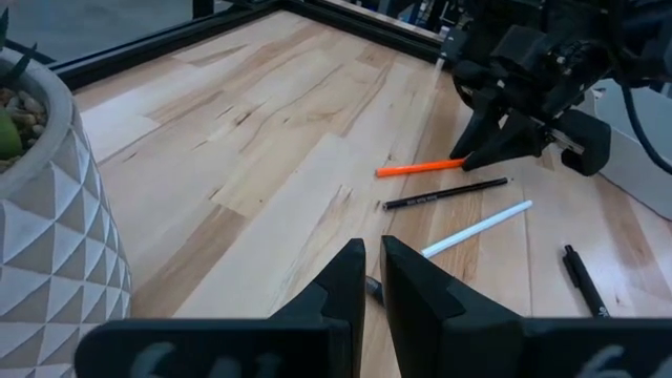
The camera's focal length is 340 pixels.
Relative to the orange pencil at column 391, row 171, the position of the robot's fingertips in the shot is lower.
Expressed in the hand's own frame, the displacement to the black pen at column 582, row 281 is 7.6 inches to the right, 4.4 inches down and 5.6 inches forward.
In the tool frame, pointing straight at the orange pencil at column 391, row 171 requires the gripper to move down.
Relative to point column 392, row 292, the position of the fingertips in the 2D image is higher.
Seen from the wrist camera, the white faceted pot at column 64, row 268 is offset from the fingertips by 4.1 inches to the left.
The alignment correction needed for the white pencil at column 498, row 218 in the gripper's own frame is 5.5 inches to the right and 3.1 inches down.
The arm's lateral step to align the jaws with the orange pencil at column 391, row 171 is 1.6 inches to the right.
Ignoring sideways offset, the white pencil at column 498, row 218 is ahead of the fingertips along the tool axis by 7.8 inches.
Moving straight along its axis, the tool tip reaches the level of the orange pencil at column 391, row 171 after 8.9 inches.
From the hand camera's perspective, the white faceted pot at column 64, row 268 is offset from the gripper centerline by 0.4 inches down.
